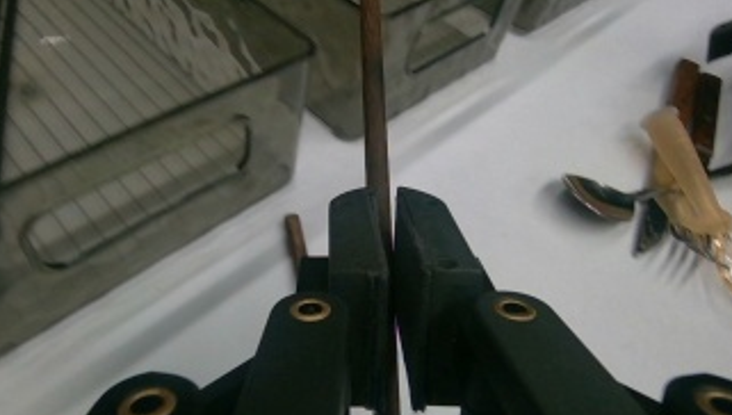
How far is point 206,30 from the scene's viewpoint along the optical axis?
23.8cm

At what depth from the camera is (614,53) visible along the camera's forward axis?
38.3 centimetres

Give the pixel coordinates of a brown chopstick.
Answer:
[372, 96]

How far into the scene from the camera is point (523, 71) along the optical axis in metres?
0.345

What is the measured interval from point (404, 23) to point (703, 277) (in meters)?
0.198

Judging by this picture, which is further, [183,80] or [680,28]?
[680,28]

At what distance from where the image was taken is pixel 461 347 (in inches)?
3.05

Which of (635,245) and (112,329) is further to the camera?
(635,245)

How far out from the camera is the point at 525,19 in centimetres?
36.6

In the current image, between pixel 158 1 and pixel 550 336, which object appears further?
pixel 158 1

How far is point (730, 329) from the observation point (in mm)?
245

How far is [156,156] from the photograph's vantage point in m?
0.158

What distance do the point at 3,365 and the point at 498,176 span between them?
0.240m

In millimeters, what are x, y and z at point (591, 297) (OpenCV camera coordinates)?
(106, 42, 240)

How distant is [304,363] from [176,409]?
0.61 inches

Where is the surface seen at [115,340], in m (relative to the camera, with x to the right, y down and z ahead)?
(-0.095, 0.051, 0.183)

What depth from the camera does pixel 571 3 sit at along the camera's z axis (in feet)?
1.307
